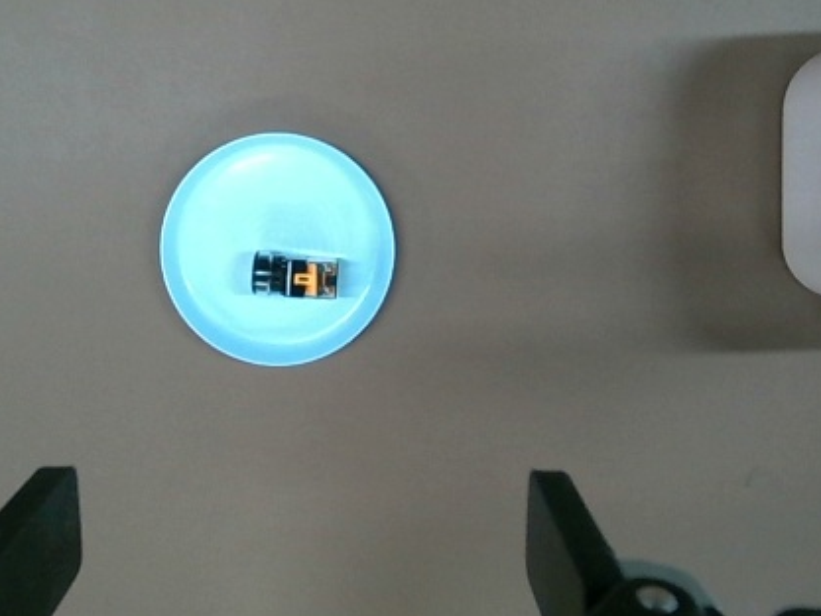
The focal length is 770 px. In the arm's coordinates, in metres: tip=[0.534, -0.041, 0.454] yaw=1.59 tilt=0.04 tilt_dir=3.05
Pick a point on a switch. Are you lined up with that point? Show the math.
Switch: at (300, 276)
Spot straight below the gripper: (336, 278)
Gap right in the image ≈ -0.028 m
Gap up in the image ≈ 0.004 m
Image right, in the arm's axes = (cos(yaw), sin(yaw)) = (cos(1.59), sin(1.59)) = (-0.019, 1.000)
Image up, in the arm's axes = (-sin(yaw), cos(yaw)) = (-1.000, -0.019)
Move = gap right × image right + gap up × image up = -0.028 × (-0.019, 1.000) + 0.004 × (-1.000, -0.019) = (-0.003, -0.028) m
New position = tip + move = (0.534, -0.041) + (-0.003, -0.028) = (0.531, -0.069) m
Length of the move = √((-0.003)² + (-0.028)²) = 0.028 m
Lined up (within 0.02 m)? 0.028 ≥ 0.02, so no
